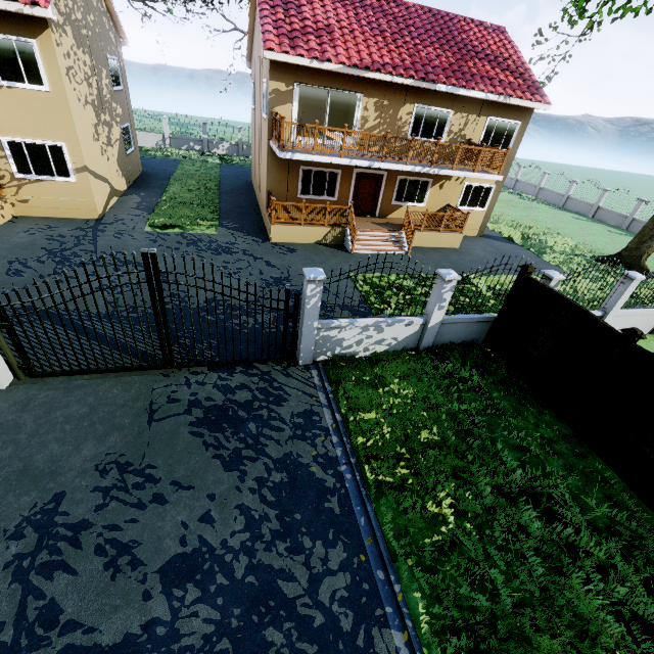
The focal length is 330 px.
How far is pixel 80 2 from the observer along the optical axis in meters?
13.2

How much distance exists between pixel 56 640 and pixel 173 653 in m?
1.36

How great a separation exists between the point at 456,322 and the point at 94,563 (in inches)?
346

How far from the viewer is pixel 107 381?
23.0 ft

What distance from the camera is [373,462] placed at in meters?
6.23

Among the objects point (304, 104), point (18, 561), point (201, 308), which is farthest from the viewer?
point (304, 104)

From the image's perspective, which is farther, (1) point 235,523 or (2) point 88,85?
(2) point 88,85

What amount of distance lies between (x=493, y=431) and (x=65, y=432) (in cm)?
842

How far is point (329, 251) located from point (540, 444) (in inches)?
420

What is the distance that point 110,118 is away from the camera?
16234 millimetres

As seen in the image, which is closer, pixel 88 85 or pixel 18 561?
pixel 18 561

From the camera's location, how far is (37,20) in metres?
10.6

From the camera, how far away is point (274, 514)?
5.27m

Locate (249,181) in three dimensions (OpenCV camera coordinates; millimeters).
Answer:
(-5548, -10472, 23516)

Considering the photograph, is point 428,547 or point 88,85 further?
point 88,85

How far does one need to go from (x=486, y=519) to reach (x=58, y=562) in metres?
6.54

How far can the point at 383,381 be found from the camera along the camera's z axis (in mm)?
8023

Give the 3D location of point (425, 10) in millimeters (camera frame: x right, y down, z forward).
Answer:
(4943, -15853, 16391)

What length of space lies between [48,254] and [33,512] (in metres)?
9.68

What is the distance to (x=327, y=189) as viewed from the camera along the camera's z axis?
52.5ft

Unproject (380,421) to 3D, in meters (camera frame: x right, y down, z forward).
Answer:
(1.15, 2.03, 7.02)

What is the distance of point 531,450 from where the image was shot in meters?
6.77

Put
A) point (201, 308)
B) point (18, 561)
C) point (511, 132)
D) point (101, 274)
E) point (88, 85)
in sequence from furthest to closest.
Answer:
1. point (511, 132)
2. point (88, 85)
3. point (101, 274)
4. point (201, 308)
5. point (18, 561)
